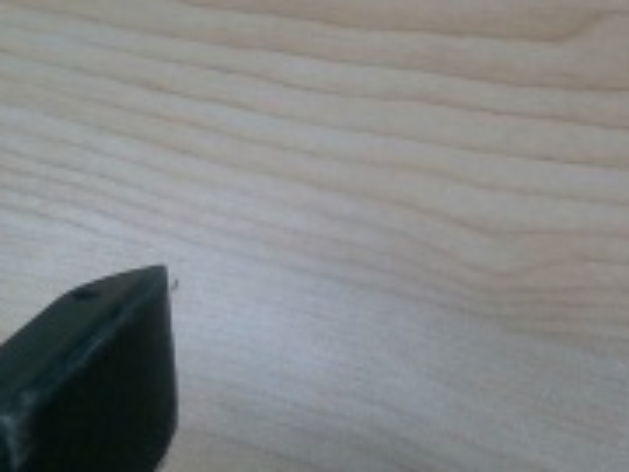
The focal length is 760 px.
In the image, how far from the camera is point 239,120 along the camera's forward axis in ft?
0.54

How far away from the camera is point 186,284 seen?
142 millimetres

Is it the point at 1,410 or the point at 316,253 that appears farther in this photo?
the point at 316,253

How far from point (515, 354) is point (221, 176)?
69 mm

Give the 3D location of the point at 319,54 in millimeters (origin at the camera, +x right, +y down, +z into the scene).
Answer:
(2, -41, 174)

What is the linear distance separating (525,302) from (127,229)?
7.7cm

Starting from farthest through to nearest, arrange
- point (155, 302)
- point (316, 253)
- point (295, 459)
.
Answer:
point (316, 253) → point (295, 459) → point (155, 302)

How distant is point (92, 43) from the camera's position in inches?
7.40

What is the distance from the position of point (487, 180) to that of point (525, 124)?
0.02m

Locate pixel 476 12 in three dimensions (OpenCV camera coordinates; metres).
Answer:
(0.038, -0.052, 0.175)

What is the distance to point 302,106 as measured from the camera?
0.17m

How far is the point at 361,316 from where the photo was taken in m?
0.13

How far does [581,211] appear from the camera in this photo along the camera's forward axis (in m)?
0.14

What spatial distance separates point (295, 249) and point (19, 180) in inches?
2.45

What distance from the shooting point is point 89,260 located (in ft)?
0.49

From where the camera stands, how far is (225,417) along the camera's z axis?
12.6cm

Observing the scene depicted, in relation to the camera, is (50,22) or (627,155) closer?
(627,155)

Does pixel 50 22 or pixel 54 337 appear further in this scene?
pixel 50 22

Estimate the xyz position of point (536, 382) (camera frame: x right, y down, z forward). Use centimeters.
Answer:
(3.6, 2.4, 11.9)

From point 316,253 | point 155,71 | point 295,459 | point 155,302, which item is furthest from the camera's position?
point 155,71

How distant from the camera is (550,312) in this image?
126 mm

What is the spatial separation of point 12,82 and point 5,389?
13.3 cm

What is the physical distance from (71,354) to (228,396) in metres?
0.06
